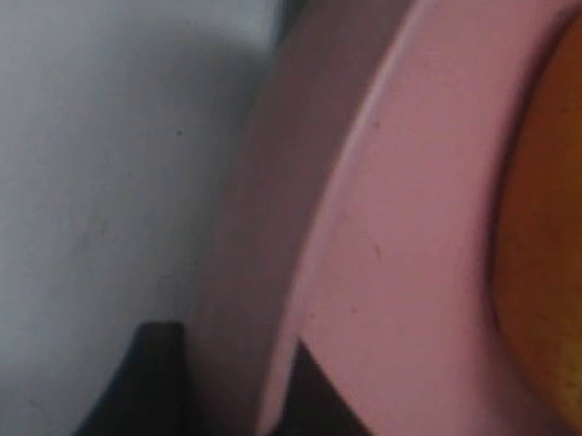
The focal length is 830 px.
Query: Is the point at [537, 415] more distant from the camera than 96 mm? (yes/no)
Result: yes
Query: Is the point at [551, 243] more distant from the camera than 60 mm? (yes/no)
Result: yes
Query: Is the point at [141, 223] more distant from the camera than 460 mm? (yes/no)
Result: no
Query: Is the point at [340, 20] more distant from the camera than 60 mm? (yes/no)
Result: yes
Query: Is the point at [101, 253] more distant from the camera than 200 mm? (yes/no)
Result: yes
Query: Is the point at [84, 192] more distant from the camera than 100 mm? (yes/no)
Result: yes
